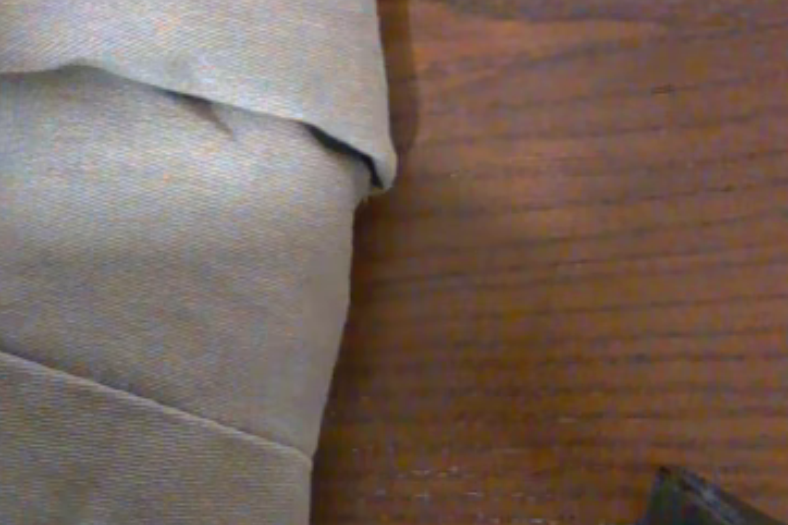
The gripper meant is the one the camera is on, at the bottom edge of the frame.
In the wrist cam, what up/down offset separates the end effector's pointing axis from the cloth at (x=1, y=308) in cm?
up by 3.1cm
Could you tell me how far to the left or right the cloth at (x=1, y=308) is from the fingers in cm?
left by 3.5cm
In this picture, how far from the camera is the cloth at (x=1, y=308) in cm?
approximately 8.5cm
